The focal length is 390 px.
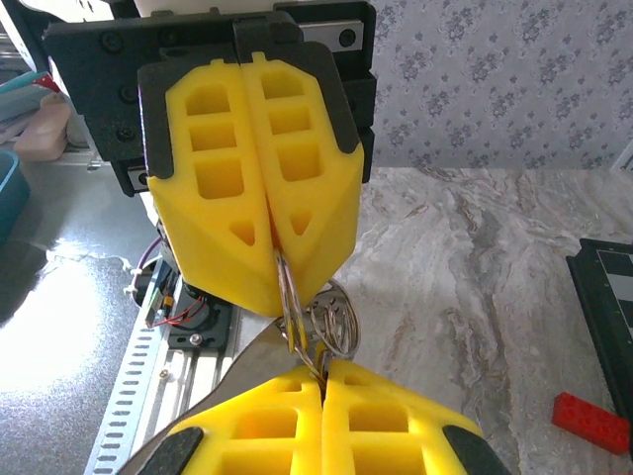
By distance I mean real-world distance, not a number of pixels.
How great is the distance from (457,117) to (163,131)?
69.6 centimetres

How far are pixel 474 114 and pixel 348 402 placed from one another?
72.1 cm

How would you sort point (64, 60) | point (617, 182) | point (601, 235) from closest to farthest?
point (64, 60) < point (601, 235) < point (617, 182)

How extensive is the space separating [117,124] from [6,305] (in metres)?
0.517

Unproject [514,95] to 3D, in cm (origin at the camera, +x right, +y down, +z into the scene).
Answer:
(34.1, -24.7, 66.3)

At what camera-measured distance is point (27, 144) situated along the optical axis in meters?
0.685

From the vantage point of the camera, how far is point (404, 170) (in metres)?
0.696

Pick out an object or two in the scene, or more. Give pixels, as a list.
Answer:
- keyring (331, 319)

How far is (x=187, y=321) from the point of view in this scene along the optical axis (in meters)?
0.475

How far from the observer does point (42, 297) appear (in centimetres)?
50.4

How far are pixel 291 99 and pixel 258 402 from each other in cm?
7.1

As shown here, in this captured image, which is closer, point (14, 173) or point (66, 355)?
point (66, 355)

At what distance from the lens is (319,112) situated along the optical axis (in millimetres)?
96

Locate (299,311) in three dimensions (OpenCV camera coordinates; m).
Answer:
(-0.004, 0.016, 0.083)

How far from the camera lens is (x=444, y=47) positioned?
0.602 metres

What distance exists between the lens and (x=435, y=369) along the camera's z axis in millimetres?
449

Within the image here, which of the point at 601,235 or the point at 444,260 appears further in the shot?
the point at 601,235

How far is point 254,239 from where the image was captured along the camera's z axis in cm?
8.4
